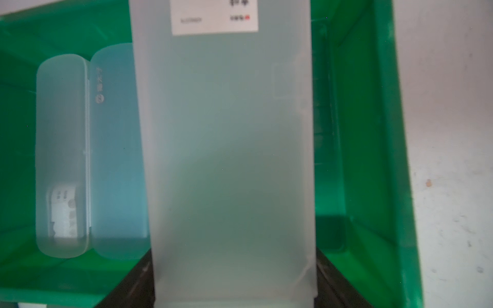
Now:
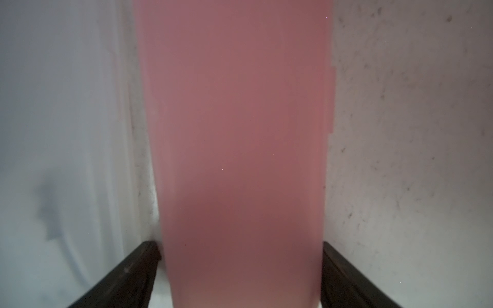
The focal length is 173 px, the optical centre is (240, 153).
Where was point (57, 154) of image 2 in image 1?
out of view
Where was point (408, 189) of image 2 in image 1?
out of view
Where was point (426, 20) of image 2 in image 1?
out of view
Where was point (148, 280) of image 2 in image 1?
on the gripper
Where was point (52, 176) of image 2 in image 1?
out of view
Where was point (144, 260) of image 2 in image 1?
on the gripper
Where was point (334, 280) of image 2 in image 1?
on the gripper
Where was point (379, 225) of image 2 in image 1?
out of view
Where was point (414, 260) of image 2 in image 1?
out of view
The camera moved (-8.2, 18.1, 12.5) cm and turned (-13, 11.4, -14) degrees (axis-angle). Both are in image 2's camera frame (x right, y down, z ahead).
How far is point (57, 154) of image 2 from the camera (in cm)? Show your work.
In image 1: out of view, so can't triangulate
Depth ≈ 7.8 cm
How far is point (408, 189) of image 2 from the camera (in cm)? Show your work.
In image 1: out of view, so can't triangulate
Depth ≈ 9.9 cm
